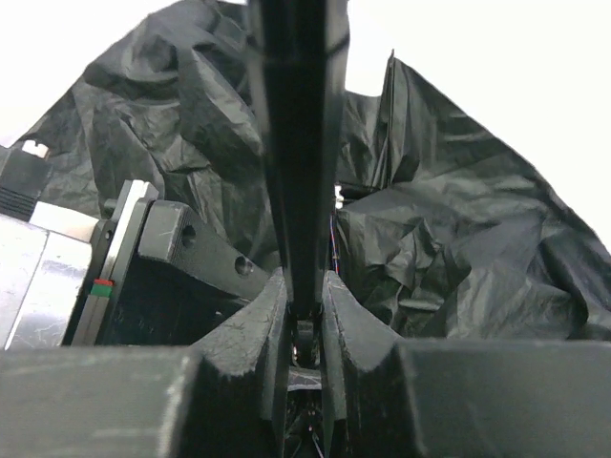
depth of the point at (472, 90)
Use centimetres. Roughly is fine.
It's 59 centimetres away.

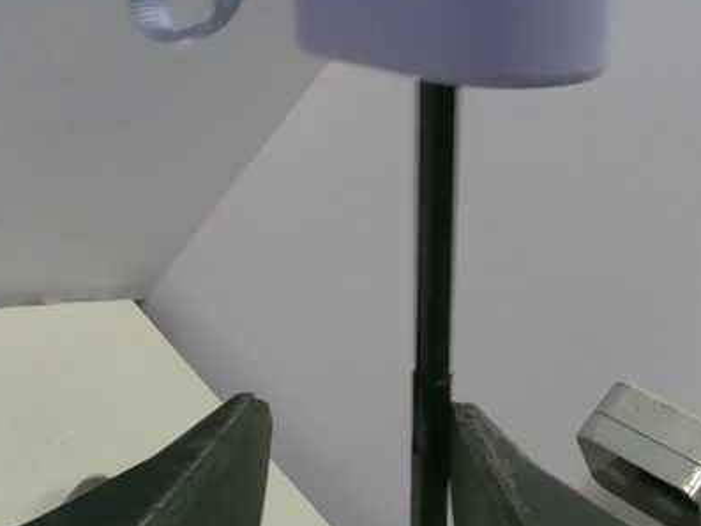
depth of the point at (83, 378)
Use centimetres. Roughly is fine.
It's 80 centimetres away.

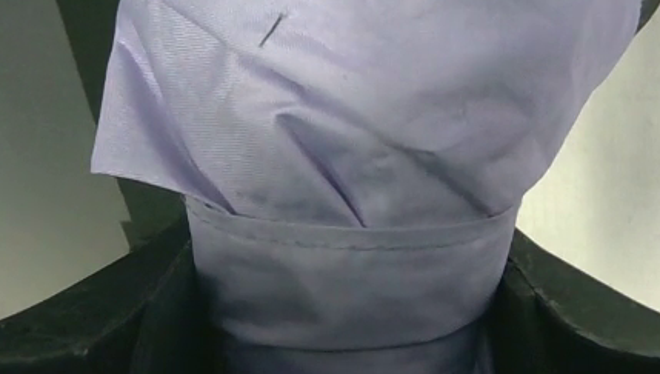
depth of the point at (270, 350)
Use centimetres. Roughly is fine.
It's 10 centimetres away.

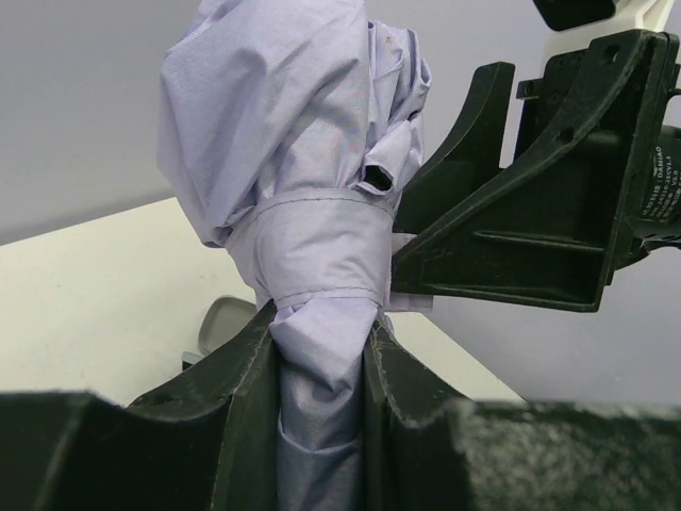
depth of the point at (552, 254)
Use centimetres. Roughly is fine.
It's 18 centimetres away.

